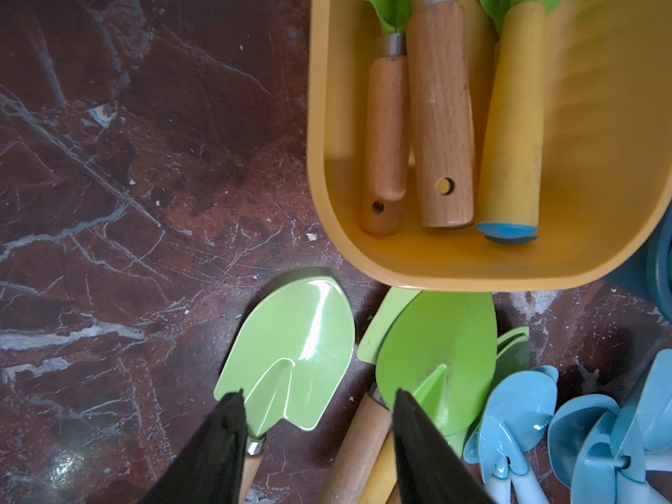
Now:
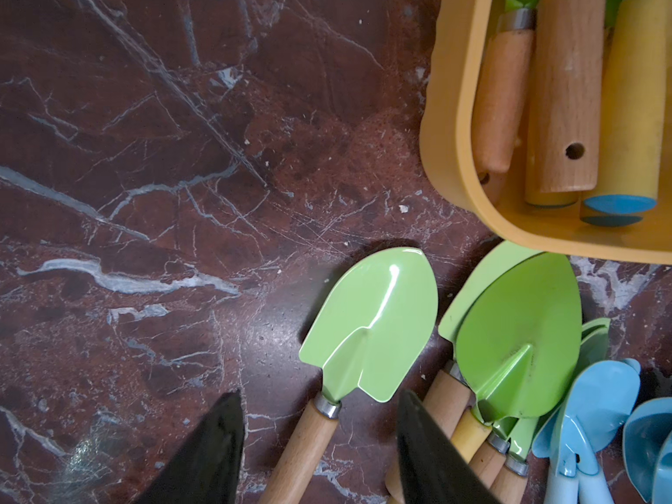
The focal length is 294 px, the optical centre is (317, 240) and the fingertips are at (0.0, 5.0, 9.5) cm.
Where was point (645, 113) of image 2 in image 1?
[522, 138]
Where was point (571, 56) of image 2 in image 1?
[434, 89]
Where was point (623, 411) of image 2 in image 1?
[547, 412]
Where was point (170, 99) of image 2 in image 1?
[39, 144]
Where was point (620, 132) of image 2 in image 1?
[501, 157]
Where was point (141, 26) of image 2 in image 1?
out of view
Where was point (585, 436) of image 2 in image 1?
[513, 439]
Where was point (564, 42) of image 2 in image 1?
[426, 73]
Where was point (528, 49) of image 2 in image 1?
[402, 76]
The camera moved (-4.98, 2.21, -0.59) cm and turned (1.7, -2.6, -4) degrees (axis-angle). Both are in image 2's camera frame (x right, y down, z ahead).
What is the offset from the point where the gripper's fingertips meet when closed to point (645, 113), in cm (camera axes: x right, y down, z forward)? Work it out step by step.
In image 1: (522, 138)
Lens distortion: small
Corrected for the turn = (522, 138) rotated by (-1.7, 2.6, 4) degrees = (547, 160)
Shift in x = 547 - 645 = -98 px
Pixels from centre = 547 - 317 = 230 px
Depth = (focal length * move right - pixels from centre * move ahead) / shift = (294 * (-4.98) - 230 * (-0.59)) / (-98) = (-1464.12 - (-135.7)) / (-98) = -1328.42 / (-98) = 13.6 cm
Right of the camera ≈ 15.2 cm
Down from the camera ≈ -5.5 cm
Offset = (right, down, depth) - fingertips = (15.2, -5.5, 13.6) - (0.0, 5.0, 9.5) = (15.2, -10.5, 4.1) cm
If I closed now, would that point be between the fingertips? no
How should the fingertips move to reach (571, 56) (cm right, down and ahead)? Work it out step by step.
In image 1: (434, 89)
Lens distortion: small
Corrected for the turn = (434, 89) rotated by (-1.7, 2.6, 4) degrees = (458, 106)
Shift in x = 458 - 571 = -113 px
Pixels from centre = 458 - 317 = 141 px
Depth = (focal length * move right - pixels from centre * move ahead) / shift = (294 * (-4.98) - 141 * (-0.59)) / (-113) = (-1464.12 - (-83.19)) / (-113) = -1380.93 / (-113) = 12.2 cm
Right of the camera ≈ 10.6 cm
Down from the camera ≈ -7.2 cm
Offset = (right, down, depth) - fingertips = (10.6, -7.2, 12.2) - (0.0, 5.0, 9.5) = (10.6, -12.2, 2.7) cm
If I closed now, would that point be between the fingertips? no
